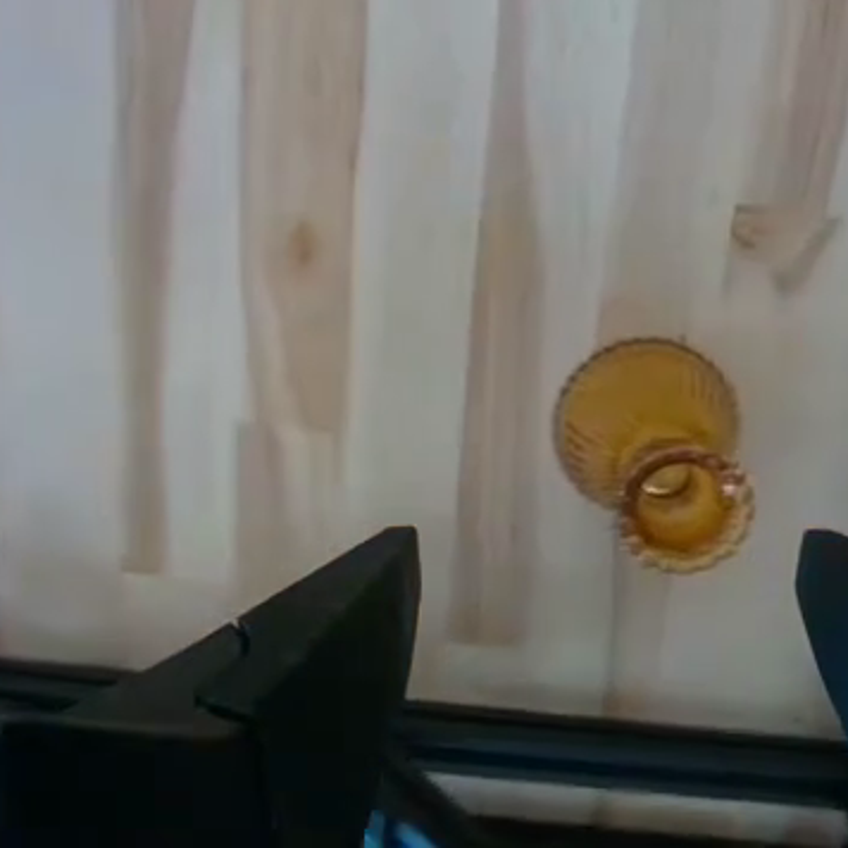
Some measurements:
Prompt: Would the gripper still be short of the ribbed amber holder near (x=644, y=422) after advancing 20 cm in the direction it points?
Response: No.

Prompt: gripper axis vs the ribbed amber holder: inside 2 cm?
Response: No.

